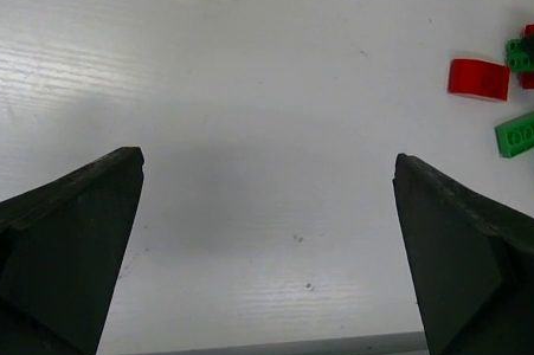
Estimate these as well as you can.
<question>If a printed copy of the photo were rotated by 180 degrees once, where would the green brick @ x=522, y=134 be, left or right?</question>
<answer>left</answer>
<question>If someone slid the green brick @ x=522, y=134 farther out on the gripper's same side, would it move right or left as seen by the camera?</question>
<answer>right</answer>
<question>A graduated filter darkens the photo progressively toward its top edge. Which of the red lego brick @ x=475, y=78 or the green brick @ x=522, y=134 gets darkened more?</question>
<answer>the red lego brick</answer>
<question>If a conveyor moved the red lego brick @ x=475, y=78 sideways until it reached the gripper, would it carry the red lego brick @ x=475, y=78 left or right in the camera image?</question>
<answer>left</answer>
